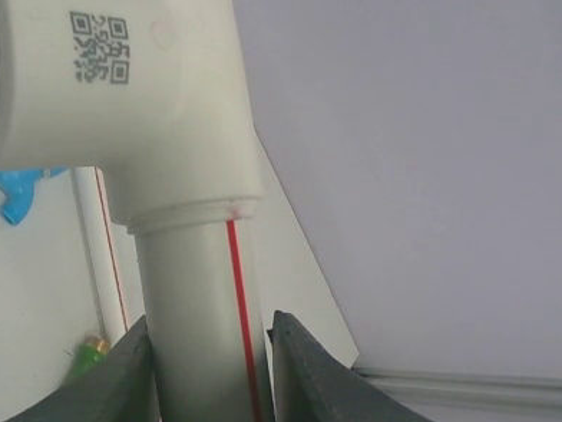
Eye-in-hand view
the surface at (476,168) to the surface at (498,205) dist: 46 millimetres
the surface at (161,115) depth (from camera): 102 millimetres
the surface at (498,205) depth estimate: 598 millimetres
the surface at (339,240) farther than the surface at (476,168) by: 144 millimetres
which nearer the surface at (283,406) or the surface at (175,76): the surface at (175,76)
distance from camera to the surface at (334,160): 679 millimetres
